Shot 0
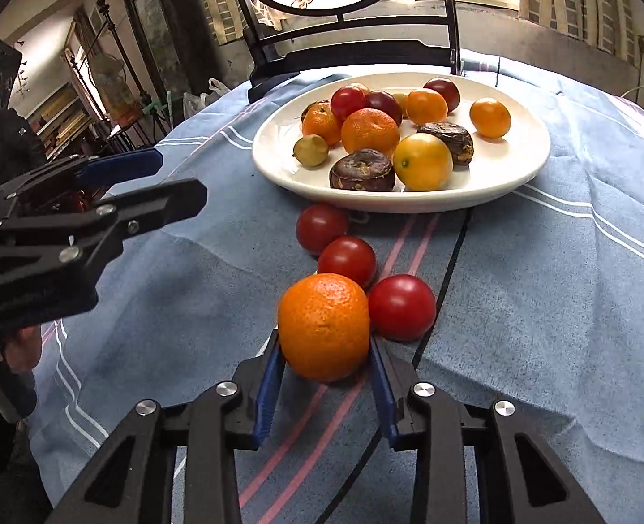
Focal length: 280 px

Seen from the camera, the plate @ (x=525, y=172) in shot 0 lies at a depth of 11.8 centimeters.
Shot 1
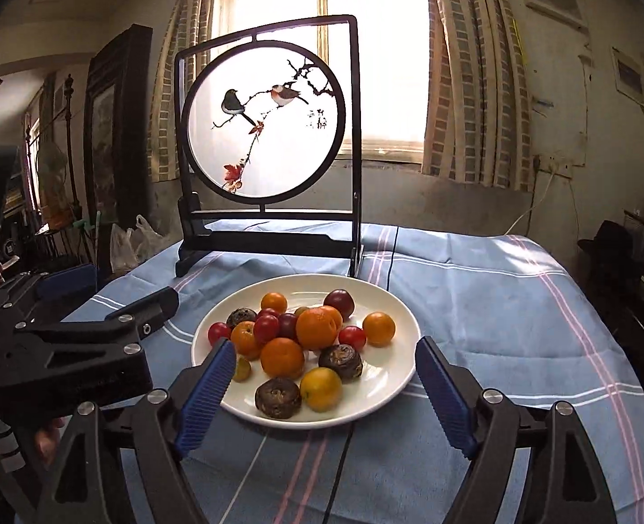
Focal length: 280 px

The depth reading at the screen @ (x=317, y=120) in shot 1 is 40.7 centimeters.
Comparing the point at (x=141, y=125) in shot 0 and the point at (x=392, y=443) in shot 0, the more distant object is the point at (x=141, y=125) in shot 0.
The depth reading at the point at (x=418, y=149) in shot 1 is 98.6 centimeters.
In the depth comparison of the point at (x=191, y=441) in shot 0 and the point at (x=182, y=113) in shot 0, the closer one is the point at (x=191, y=441) in shot 0.
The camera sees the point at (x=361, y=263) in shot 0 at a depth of 12.9 centimeters.
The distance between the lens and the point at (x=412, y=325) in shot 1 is 29.6 centimeters.
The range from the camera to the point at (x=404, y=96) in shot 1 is 94.7 centimeters.
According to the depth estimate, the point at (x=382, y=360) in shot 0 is 9.4 centimeters from the camera.
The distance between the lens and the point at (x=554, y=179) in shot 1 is 80.6 centimeters.
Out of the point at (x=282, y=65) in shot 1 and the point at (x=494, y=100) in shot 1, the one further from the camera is the point at (x=494, y=100) in shot 1.
